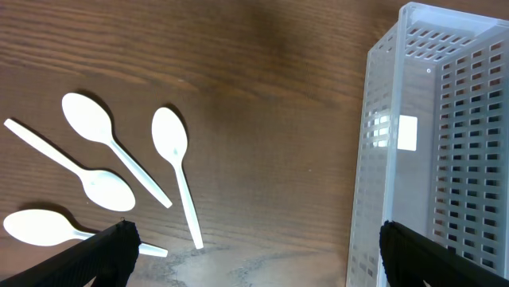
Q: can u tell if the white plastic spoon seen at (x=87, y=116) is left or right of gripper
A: left
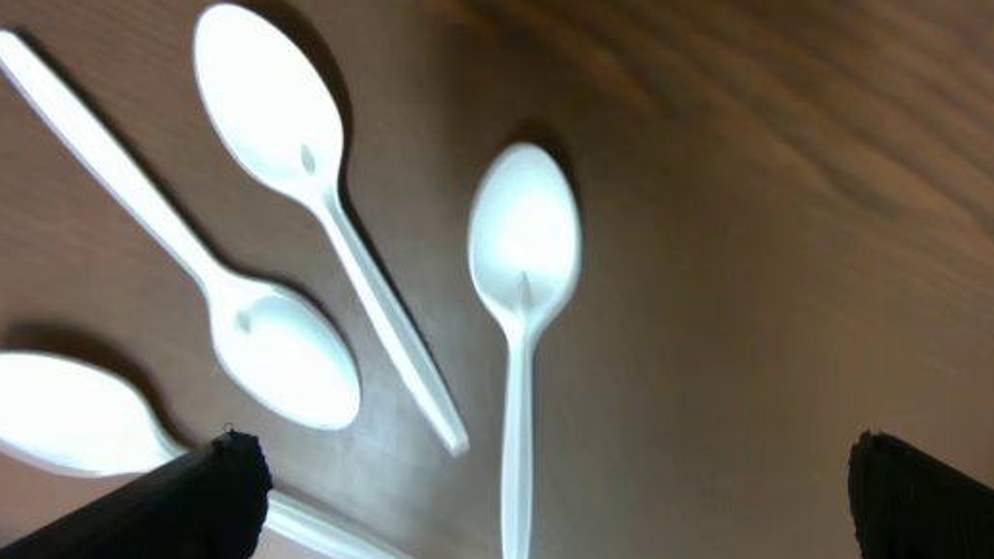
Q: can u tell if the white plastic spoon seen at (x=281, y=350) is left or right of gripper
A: left
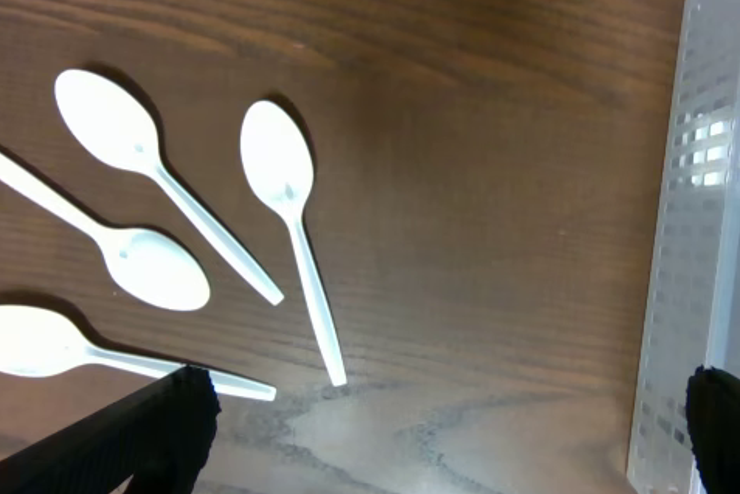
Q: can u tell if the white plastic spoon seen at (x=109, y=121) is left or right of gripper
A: left
